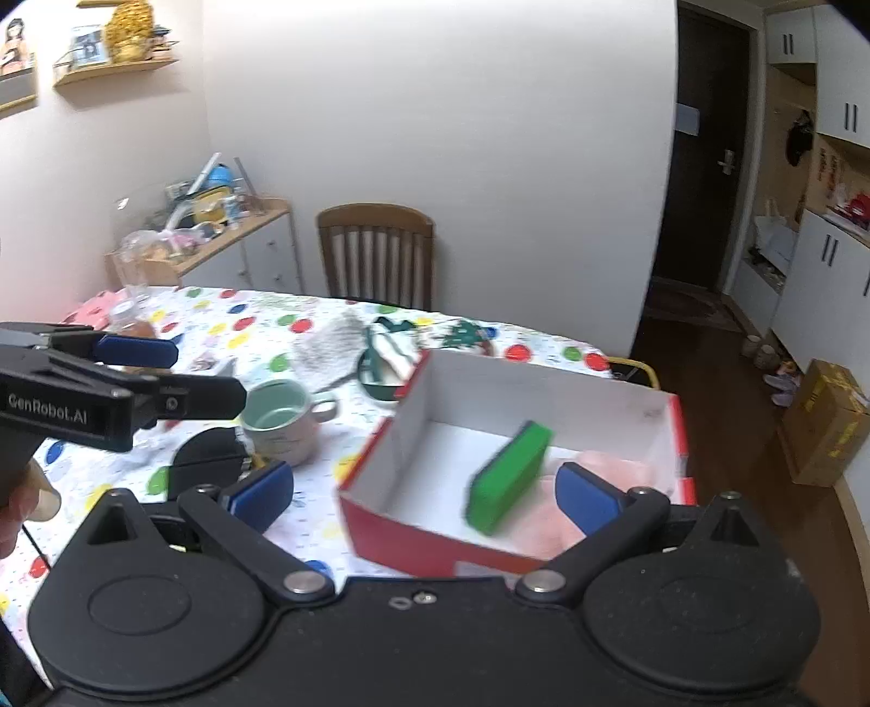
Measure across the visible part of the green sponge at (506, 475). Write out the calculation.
True size: about 12.0 cm
Endpoints: (469, 524), (544, 427)
Size in pixels = sqrt((544 - 469)^2 + (524 - 427)^2) = 123 px
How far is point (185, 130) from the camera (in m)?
1.090
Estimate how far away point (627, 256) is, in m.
1.177
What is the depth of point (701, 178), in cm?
209.6
